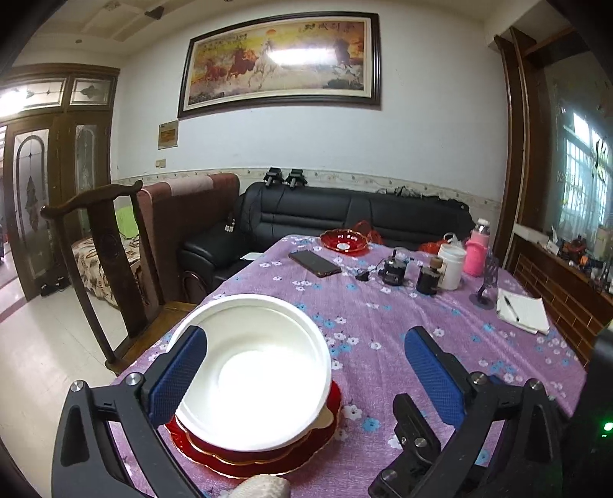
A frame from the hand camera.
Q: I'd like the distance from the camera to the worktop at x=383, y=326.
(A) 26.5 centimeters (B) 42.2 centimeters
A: B
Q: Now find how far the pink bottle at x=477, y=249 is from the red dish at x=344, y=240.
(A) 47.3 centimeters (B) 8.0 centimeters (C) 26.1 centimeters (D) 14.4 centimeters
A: A
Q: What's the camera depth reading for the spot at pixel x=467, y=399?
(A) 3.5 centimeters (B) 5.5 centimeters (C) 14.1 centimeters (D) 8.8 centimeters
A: B
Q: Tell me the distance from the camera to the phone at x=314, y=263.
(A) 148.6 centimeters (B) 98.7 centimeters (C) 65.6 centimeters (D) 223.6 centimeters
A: C
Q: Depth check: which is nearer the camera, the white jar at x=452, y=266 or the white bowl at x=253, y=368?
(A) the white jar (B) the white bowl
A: B
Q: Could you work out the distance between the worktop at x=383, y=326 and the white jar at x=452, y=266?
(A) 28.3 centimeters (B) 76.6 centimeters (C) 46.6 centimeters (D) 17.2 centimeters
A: A
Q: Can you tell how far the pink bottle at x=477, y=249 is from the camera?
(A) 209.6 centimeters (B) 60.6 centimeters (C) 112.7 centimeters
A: B
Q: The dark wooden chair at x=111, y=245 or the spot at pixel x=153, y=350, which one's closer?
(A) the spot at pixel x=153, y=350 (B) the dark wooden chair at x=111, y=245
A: A
